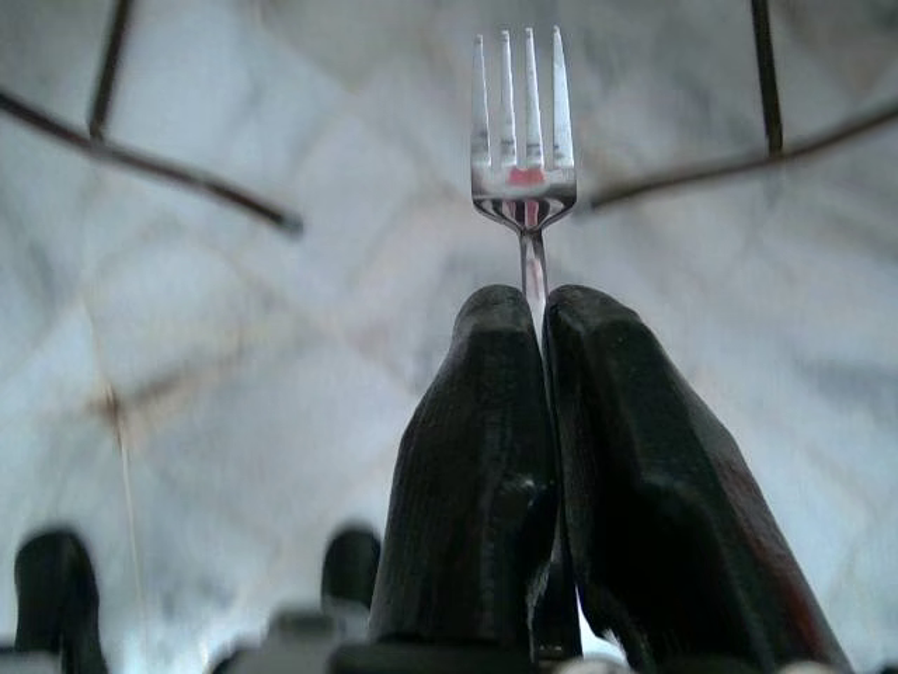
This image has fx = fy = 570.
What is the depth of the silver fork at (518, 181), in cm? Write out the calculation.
Physical span ≈ 2.3 cm
Endpoints: (471, 184), (575, 179)
Apparent span = √((575 - 471)² + (184 - 179)²) = 104 px
Depth = focal length × physical span / apparent span = 570 × 2.3 / 104 = 12.6 cm
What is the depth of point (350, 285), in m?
0.725
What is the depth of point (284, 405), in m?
0.679
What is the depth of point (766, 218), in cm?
84.3
